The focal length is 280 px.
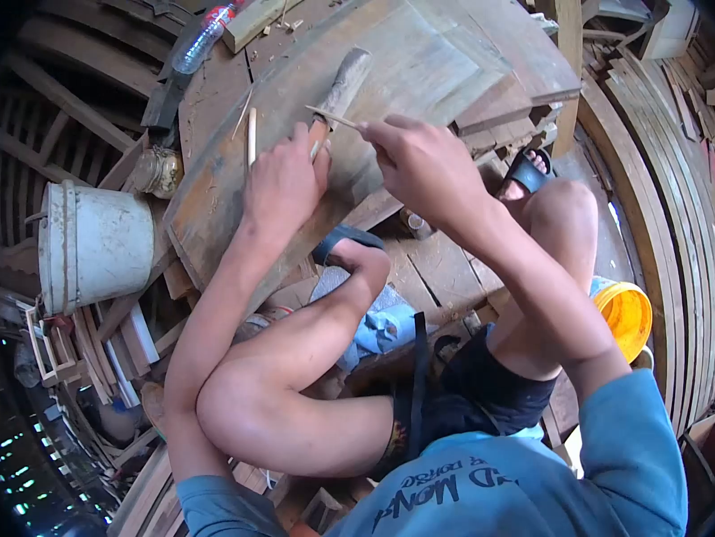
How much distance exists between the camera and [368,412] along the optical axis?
0.352m

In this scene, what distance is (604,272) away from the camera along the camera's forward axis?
75.5 centimetres

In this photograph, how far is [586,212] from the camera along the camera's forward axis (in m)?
0.226

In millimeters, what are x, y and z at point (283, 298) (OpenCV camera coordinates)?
(-310, 122, 1117)

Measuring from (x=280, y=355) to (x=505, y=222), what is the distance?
264 millimetres

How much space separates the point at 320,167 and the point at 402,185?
10.6 centimetres

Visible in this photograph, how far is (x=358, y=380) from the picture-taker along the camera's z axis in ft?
1.821

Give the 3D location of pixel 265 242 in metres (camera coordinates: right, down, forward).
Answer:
(-0.087, -0.025, 0.250)

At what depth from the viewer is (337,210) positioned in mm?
324

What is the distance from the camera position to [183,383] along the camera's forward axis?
0.745 ft

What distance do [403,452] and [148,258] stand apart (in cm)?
66.8

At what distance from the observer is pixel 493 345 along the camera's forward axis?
360mm

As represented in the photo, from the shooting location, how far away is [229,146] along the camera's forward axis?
0.355 meters

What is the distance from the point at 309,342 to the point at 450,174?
24.5 cm

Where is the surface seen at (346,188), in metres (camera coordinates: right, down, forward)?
(-0.013, -0.093, 0.314)

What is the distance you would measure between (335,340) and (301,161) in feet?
0.761

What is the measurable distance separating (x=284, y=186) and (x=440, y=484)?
1.039ft

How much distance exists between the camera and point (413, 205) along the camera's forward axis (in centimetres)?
22.3
